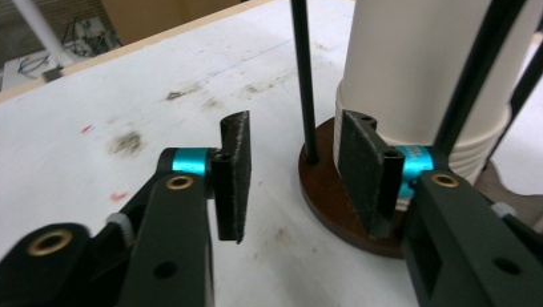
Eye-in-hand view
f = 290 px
dist the black rod at (301, 77) to the spot at (210, 91) (meters)? Leave out the unit.
=> 0.153
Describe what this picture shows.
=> A black two-jaw gripper with bright blue bands reaches over a marked white tabletop toward a white cylindrical object standing among black rods on a round brown base.
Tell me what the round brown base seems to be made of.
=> It looks like dark-stained wood.
dist the spot at (101, 33) to the spot at (362, 275) (meters)? Leave out the unit.
=> 2.064
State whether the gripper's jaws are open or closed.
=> Open
How far do you reckon the spot at (132, 92) is from the spot at (535, 20) (meters)? Leave out the unit.
=> 0.293
